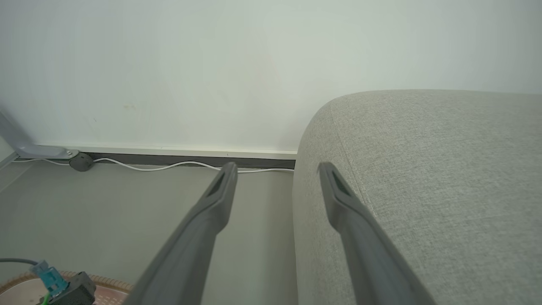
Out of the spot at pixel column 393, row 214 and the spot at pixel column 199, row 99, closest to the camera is the spot at pixel column 393, row 214.
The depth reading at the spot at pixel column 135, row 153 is 26.4 in.
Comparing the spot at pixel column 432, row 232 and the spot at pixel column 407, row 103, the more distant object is the spot at pixel column 407, row 103.
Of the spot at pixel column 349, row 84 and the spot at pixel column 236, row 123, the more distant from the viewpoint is the spot at pixel column 236, row 123.
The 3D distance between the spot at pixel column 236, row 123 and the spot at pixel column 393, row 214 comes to 19.0 in.
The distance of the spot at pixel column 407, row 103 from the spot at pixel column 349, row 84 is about 9.3 in.
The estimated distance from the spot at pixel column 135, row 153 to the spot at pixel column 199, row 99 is 12.3 in.
